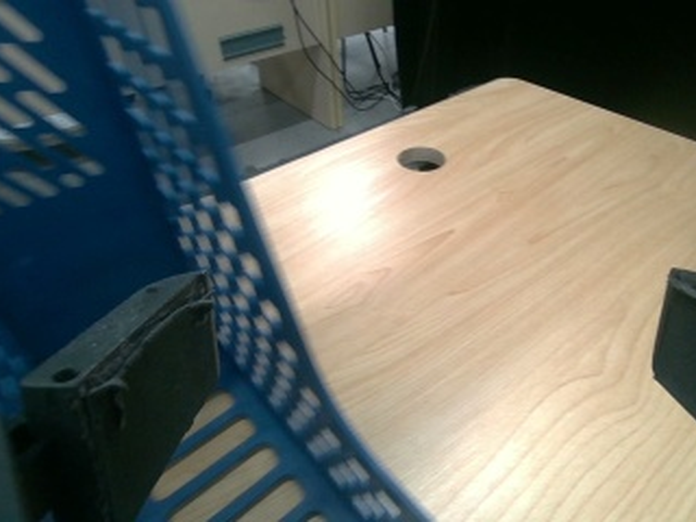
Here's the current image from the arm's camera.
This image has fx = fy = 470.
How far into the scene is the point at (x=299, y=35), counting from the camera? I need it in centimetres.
From the viewpoint of this photo, the point at (x=299, y=35) is 157.3 centimetres away.
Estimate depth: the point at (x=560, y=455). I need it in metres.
The estimated depth of the point at (x=560, y=455) from the camera is 0.247 metres.
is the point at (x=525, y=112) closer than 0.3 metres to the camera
Nope
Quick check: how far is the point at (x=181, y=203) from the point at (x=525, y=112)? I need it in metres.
The segment joining the point at (x=181, y=203) and the point at (x=525, y=112) has a length of 0.478 metres.
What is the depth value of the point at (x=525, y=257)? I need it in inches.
The z-distance from the camera to the point at (x=525, y=257) is 14.4 inches.
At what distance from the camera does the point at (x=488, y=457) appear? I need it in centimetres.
From the viewpoint of this photo, the point at (x=488, y=457) is 25.0 centimetres away.
